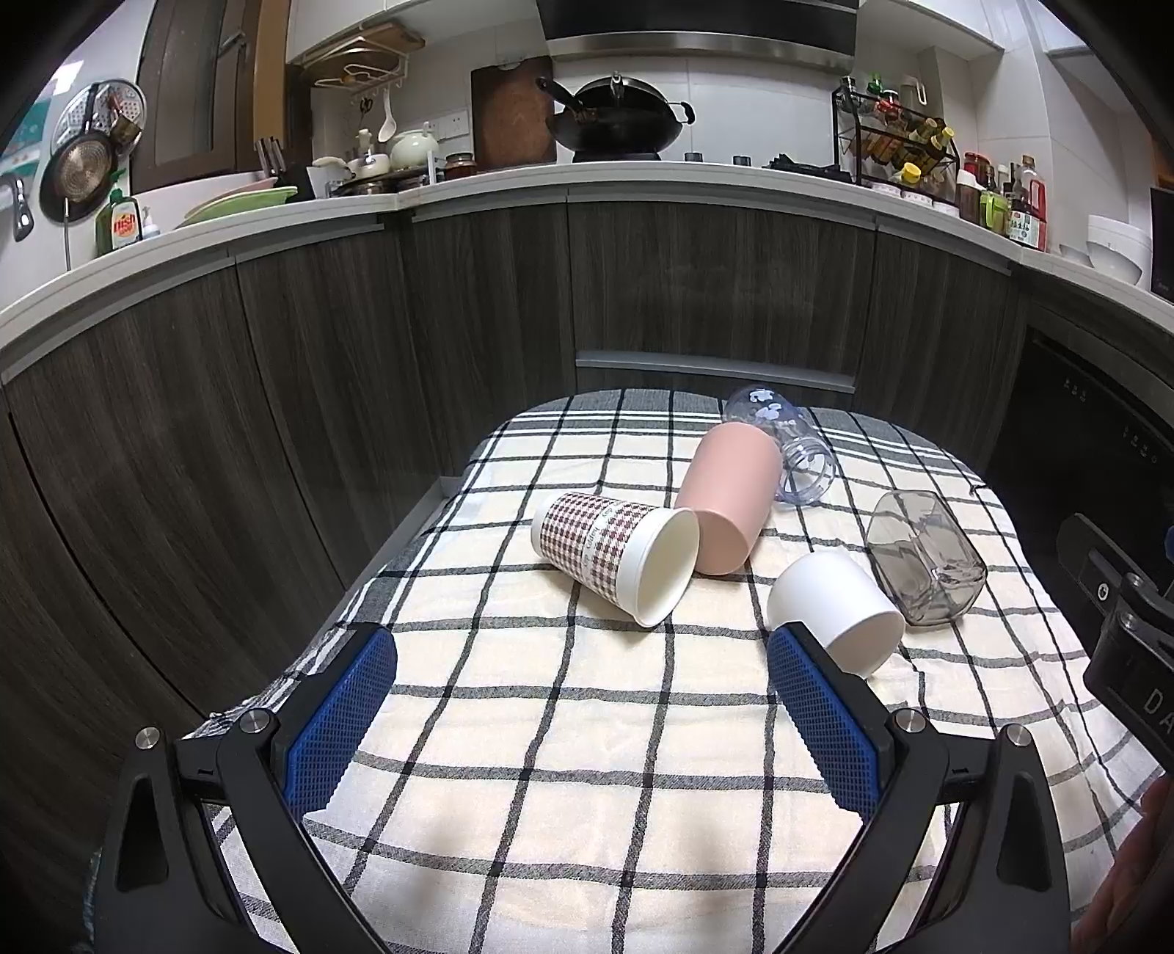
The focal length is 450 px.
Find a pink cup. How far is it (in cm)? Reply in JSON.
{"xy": [731, 478], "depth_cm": 29.5}
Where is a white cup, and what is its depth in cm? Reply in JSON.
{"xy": [825, 591], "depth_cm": 21.0}
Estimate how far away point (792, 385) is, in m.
0.82
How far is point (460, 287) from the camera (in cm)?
86.1
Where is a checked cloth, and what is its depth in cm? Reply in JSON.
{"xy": [569, 780], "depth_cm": 18.8}
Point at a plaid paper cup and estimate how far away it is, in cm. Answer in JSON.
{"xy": [629, 551], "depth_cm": 24.2}
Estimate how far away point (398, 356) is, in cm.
91.1
